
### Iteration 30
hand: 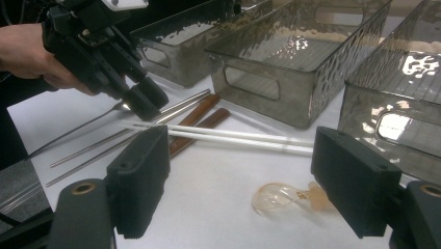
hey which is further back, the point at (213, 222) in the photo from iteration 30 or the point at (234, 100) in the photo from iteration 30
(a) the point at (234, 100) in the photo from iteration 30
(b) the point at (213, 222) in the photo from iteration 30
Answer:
a

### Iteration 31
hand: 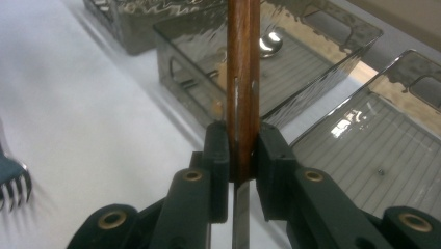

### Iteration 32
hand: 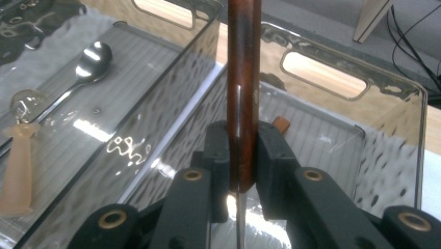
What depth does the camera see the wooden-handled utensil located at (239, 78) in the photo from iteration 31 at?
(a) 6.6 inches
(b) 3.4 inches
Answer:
b
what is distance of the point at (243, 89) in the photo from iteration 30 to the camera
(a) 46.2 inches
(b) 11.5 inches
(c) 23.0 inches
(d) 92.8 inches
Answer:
b
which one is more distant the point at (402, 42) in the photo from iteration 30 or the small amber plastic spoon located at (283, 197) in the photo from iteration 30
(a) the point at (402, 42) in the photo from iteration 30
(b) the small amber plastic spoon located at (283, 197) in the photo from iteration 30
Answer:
a
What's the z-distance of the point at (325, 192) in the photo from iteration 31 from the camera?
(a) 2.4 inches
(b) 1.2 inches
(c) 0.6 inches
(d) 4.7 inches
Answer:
a
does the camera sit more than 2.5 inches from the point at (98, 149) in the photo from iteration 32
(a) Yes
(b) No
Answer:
a
